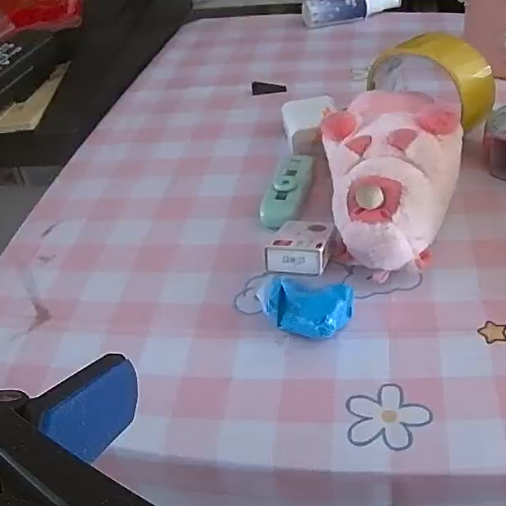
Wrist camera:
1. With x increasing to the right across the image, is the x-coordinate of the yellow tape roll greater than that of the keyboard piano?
yes
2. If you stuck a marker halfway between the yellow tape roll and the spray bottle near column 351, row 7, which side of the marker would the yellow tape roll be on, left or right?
right
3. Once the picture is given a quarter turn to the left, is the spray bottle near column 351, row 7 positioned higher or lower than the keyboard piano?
higher
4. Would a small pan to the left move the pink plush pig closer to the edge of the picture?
yes
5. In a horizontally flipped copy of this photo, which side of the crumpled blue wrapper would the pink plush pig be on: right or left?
left
